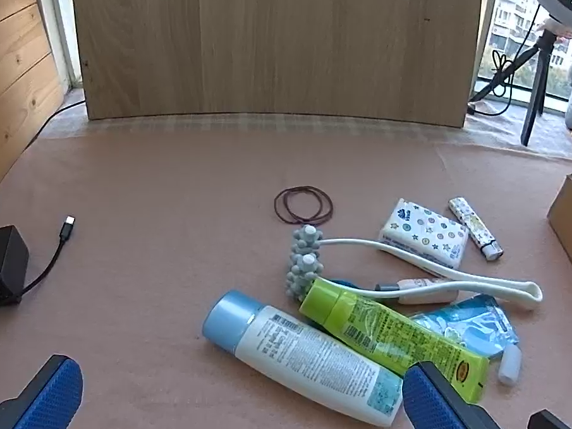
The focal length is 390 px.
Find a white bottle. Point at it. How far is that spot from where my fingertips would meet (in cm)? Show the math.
Where the fingertips would meet: pixel (242, 346), depth ≈ 13.1 cm
White bottle: pixel (284, 349), depth ≈ 24.5 cm
Forward = object depth - fingertip depth = 24.5 - 13.1 = 11.4 cm
Right of the fingertips ≈ 2.7 cm
Down from the fingertips ≈ 3.3 cm
Total distance = √(forward² + right² + down²) = √(11.4² + 2.7² + 3.3²) = 12.2 cm
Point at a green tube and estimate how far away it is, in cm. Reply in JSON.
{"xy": [372, 328], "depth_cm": 25.3}
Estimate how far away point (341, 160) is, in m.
0.432
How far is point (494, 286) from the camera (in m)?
0.275
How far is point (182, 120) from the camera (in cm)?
50.3
